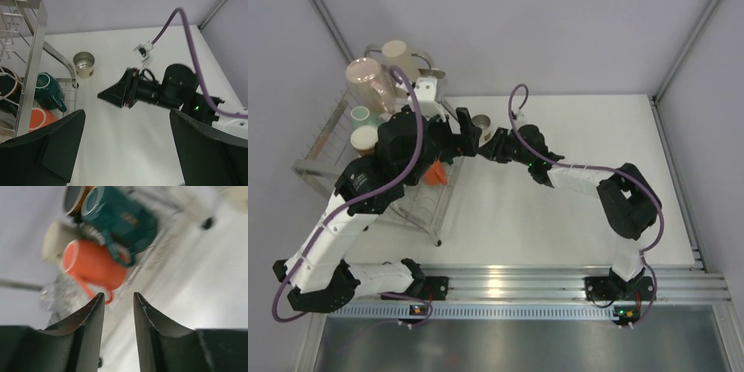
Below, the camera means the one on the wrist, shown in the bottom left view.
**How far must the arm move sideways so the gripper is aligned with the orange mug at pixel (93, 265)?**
left 4.5 centimeters

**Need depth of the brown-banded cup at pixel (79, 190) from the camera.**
26.9 centimeters

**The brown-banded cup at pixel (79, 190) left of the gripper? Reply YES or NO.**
YES

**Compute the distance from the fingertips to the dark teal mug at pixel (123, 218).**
14.0 centimeters

